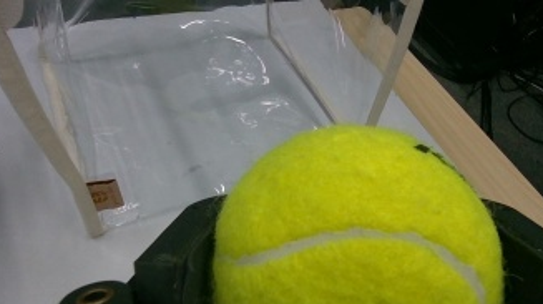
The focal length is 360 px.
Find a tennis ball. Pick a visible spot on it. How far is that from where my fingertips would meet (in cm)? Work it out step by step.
Where the fingertips would meet: at (345, 219), depth ≈ 11.2 cm
Tennis ball: at (357, 269), depth ≈ 6.0 cm
Ahead = object depth − fingertip depth = 6.0 − 11.2 = -5.2 cm
Right of the fingertips ≈ -0.2 cm
Down from the fingertips ≈ 0.5 cm
Total distance = √(ahead² + right² + down²) = √((-5.2)² + (-0.2)² + 0.5²) = 5.2 cm
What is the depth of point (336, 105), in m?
0.40
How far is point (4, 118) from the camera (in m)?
0.31
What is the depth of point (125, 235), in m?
0.28
